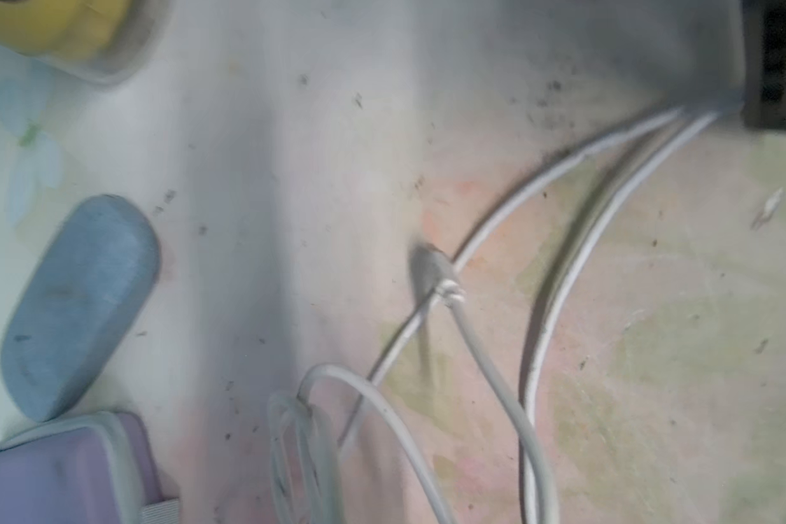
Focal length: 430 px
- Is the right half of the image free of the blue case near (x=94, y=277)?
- Yes.
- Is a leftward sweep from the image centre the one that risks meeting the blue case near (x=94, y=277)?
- Yes.
